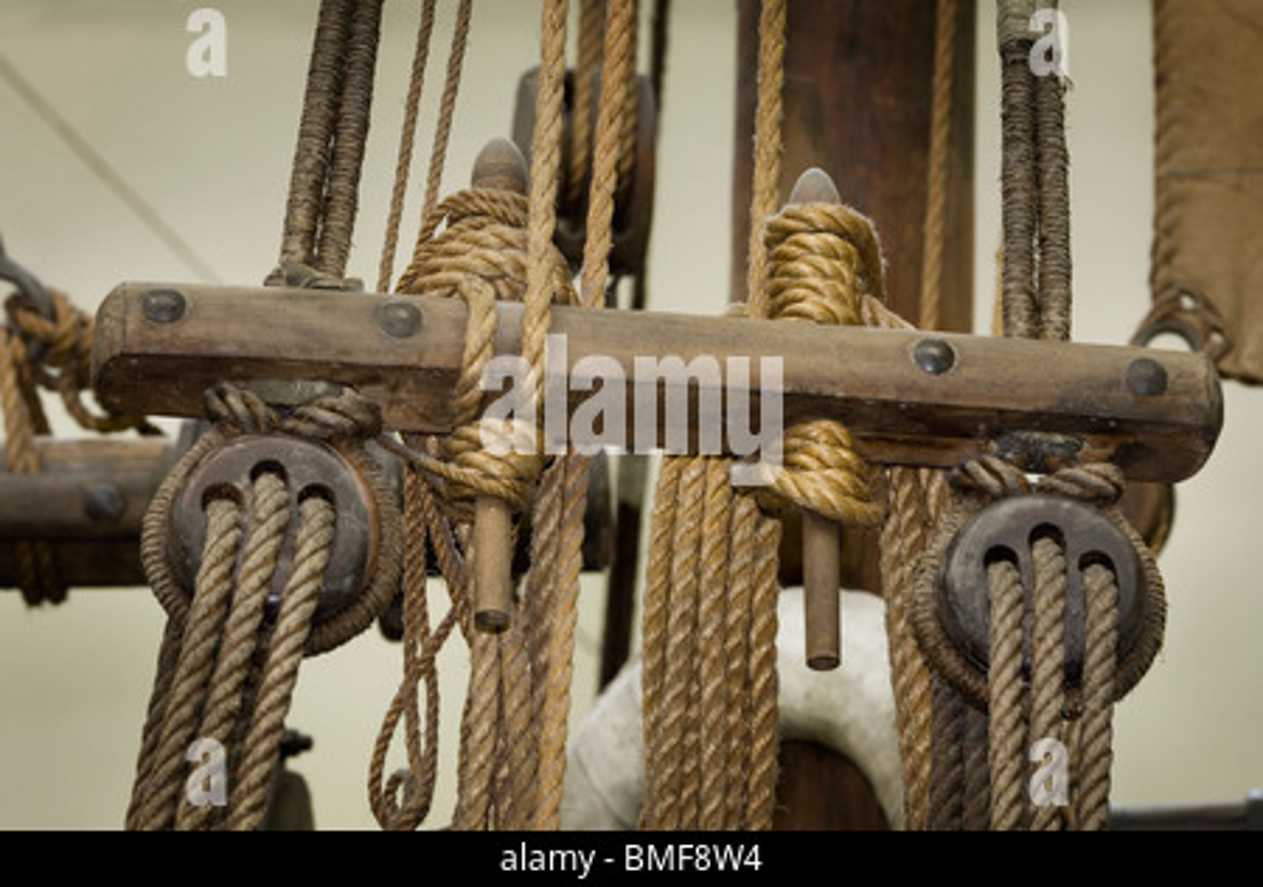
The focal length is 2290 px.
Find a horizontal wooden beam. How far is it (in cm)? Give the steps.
Position in the image: (809, 360)
Opposite edges: (102, 335), (1222, 411)
Apparent size = √((1222 - 102)² + (411 - 335)²) = 1123 px
True size ≈ 91.3 cm
Depth = focal length × true size / apparent size = 2290 × 91.3 / 1123 = 186.2 cm
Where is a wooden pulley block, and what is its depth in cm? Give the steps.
Position in the image: (1017, 548)
Opposite edges: (933, 579), (1157, 585)
Apparent size = √((1157 - 933)² + (585 - 579)²) = 224 px
True size ≈ 18.1 cm
Depth = focal length × true size / apparent size = 2290 × 18.1 / 224 = 185.0 cm
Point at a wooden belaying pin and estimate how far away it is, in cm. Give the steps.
Position in the image: (812, 523)
Opposite edges: (812, 169), (823, 669)
Apparent size = √((823 - 812)² + (669 - 169)²) = 500 px
True size ≈ 39.5 cm
Depth = focal length × true size / apparent size = 2290 × 39.5 / 500 = 180.9 cm
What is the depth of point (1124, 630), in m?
1.833
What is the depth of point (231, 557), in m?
1.770
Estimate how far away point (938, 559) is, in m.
1.873
